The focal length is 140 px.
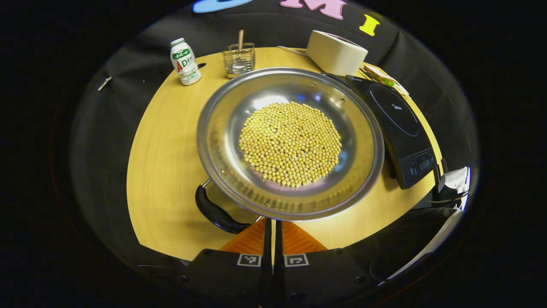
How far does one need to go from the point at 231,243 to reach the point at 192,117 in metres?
0.281

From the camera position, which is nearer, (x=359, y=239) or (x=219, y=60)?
(x=359, y=239)

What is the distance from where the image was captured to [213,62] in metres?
0.355

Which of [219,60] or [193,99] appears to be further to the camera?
[219,60]

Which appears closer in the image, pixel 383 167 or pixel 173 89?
pixel 383 167

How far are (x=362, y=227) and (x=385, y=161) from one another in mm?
176

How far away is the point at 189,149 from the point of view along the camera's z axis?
0.222 m

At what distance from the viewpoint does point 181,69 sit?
226 millimetres

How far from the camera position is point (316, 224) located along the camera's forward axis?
19.5cm

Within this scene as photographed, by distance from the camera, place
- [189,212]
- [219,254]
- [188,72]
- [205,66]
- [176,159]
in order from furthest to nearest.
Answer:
[205,66], [188,72], [176,159], [189,212], [219,254]

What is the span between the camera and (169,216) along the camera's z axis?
0.548ft

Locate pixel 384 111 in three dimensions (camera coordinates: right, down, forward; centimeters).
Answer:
(26.0, -12.5, 23.8)

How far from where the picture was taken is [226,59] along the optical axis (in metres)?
0.260

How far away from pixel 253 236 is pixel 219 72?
46.8 centimetres

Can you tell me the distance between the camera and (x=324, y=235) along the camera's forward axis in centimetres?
18.6

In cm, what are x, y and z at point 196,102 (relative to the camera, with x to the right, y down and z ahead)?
(-19.1, -14.8, 26.8)

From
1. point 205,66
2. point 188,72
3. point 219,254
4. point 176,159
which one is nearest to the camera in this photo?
point 219,254

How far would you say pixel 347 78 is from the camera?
0.283 meters

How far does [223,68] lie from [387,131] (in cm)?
49.9

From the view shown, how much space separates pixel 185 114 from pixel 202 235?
0.281 meters

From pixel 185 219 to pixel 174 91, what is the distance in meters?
0.385

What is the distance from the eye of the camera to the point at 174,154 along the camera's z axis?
214mm

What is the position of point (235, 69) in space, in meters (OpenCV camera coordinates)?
(-0.109, -0.264, 0.284)
